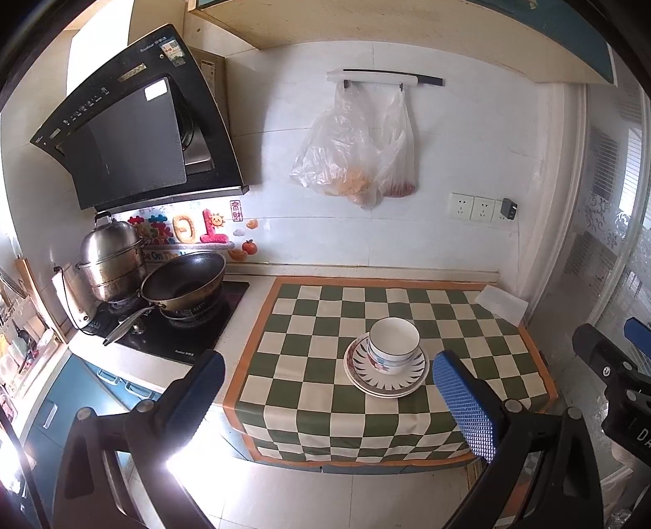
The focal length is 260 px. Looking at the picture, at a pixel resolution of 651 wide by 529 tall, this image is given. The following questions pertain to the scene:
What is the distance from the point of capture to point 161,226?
35.94 inches

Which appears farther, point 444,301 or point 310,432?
point 444,301

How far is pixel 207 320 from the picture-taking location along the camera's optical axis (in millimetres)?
736

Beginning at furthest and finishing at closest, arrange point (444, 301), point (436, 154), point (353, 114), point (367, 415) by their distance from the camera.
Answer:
point (444, 301) > point (436, 154) > point (353, 114) > point (367, 415)

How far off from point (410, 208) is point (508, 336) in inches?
20.87

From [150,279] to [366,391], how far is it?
75.5cm

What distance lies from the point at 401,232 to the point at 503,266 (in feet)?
1.550

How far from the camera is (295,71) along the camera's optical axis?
591mm

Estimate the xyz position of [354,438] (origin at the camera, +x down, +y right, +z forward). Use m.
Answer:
(0.400, 0.065, 0.484)

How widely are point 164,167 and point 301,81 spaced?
1.511 feet

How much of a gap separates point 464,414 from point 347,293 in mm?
775

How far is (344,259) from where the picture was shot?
3.020 ft

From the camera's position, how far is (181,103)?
1.544ft

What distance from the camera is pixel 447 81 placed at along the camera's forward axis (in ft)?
1.804

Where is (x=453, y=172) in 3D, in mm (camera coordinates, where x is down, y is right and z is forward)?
(-299, 408, 705)

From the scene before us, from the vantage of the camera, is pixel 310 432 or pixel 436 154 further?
pixel 436 154

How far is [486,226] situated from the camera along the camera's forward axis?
77.9 cm

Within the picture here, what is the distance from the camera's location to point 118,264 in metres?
0.681

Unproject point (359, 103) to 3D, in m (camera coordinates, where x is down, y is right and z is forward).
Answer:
(-0.447, 0.093, 0.597)

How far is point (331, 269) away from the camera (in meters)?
0.937

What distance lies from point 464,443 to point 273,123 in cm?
109.3

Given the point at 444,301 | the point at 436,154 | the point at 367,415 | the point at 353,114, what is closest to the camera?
the point at 367,415
